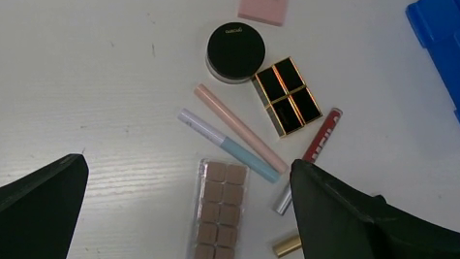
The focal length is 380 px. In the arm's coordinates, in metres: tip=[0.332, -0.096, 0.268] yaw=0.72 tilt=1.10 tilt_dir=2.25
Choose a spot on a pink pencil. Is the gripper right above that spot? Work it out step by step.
Pink pencil: at (202, 92)
Going straight down, the gripper lands at: (173, 191)
Gap right in the picture ≈ 0.029 m
Gap up in the picture ≈ 0.105 m
Picture right, in the arm's axes = (cos(yaw), sin(yaw)) = (cos(0.72), sin(0.72)) = (0.752, 0.659)
Picture up, in the arm's axes = (-sin(yaw), cos(yaw)) = (-0.659, 0.752)
Move = gap right × picture right + gap up × picture up = 0.029 × (0.752, 0.659) + 0.105 × (-0.659, 0.752) = (-0.047, 0.098) m
Target = tip + move = (0.332, -0.096) + (-0.047, 0.098) = (0.285, 0.002) m
Distance to move = √((-0.047)² + 0.098²) = 0.109 m
Lined up (within 0.02 m)? 0.109 ≥ 0.02, so no
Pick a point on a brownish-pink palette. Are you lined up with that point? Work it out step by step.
Brownish-pink palette: at (222, 181)
Going straight down, the gripper lands at: (173, 191)
Gap right in the picture ≈ 0.049 m
Gap up in the picture ≈ 0.010 m
Picture right, in the arm's axes = (cos(yaw), sin(yaw)) = (cos(0.72), sin(0.72)) = (0.752, 0.659)
Picture up, in the arm's axes = (-sin(yaw), cos(yaw)) = (-0.659, 0.752)
Move = gap right × picture right + gap up × picture up = 0.049 × (0.752, 0.659) + 0.010 × (-0.659, 0.752) = (0.030, 0.040) m
Target = tip + move = (0.332, -0.096) + (0.030, 0.040) = (0.362, -0.056) m
Distance to move = √(0.030² + 0.040²) = 0.050 m
Lined up (within 0.02 m)? 0.050 ≥ 0.02, so no
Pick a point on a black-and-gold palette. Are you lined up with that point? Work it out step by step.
Black-and-gold palette: at (291, 105)
Going straight down, the gripper lands at: (173, 191)
Gap right in the picture ≈ 0.121 m
Gap up in the picture ≈ 0.091 m
Picture right, in the arm's axes = (cos(yaw), sin(yaw)) = (cos(0.72), sin(0.72)) = (0.752, 0.659)
Picture up, in the arm's axes = (-sin(yaw), cos(yaw)) = (-0.659, 0.752)
Move = gap right × picture right + gap up × picture up = 0.121 × (0.752, 0.659) + 0.091 × (-0.659, 0.752) = (0.031, 0.148) m
Target = tip + move = (0.332, -0.096) + (0.031, 0.148) = (0.363, 0.052) m
Distance to move = √(0.031² + 0.148²) = 0.151 m
Lined up (within 0.02 m)? 0.151 ≥ 0.02, so no
